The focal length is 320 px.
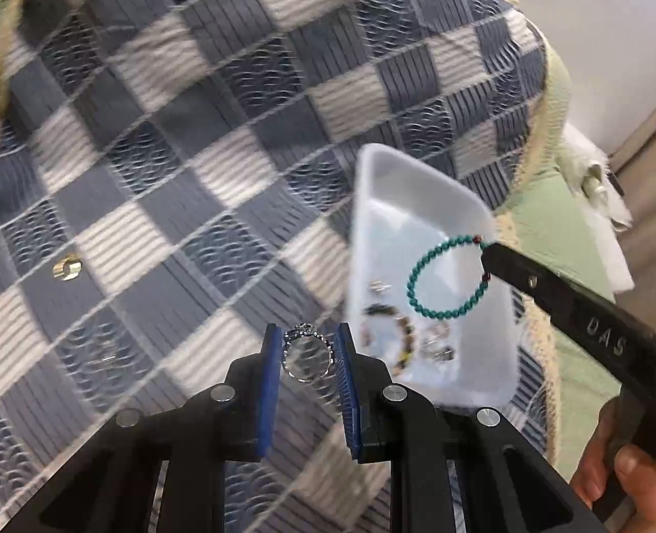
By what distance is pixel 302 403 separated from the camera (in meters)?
0.247

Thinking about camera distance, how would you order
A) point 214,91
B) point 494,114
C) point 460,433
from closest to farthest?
point 460,433, point 214,91, point 494,114

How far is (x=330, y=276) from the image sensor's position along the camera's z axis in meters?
0.323

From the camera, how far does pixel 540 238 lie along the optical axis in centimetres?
42.8

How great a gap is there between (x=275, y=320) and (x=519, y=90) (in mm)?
444

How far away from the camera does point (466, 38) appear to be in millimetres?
275

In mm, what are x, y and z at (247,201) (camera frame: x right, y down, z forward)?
(-86, -70, 325)

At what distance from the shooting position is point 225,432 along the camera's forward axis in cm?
6.7

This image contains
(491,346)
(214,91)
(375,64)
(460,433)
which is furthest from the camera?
(491,346)

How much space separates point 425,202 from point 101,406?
0.430m

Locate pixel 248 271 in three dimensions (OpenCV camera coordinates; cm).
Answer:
(-7.4, 0.5, 28.7)

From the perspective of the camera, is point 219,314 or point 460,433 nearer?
point 460,433

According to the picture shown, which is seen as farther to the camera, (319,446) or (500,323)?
(500,323)

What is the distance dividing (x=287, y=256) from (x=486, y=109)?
32.6 centimetres

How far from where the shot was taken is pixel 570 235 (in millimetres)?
435

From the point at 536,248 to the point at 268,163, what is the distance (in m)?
0.419

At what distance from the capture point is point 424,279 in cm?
37.6

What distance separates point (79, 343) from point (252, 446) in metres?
0.221

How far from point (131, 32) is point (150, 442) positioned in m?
0.310

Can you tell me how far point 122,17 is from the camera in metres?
0.165

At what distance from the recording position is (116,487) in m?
0.041

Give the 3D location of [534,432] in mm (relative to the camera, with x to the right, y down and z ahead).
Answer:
(278, 219, 307)
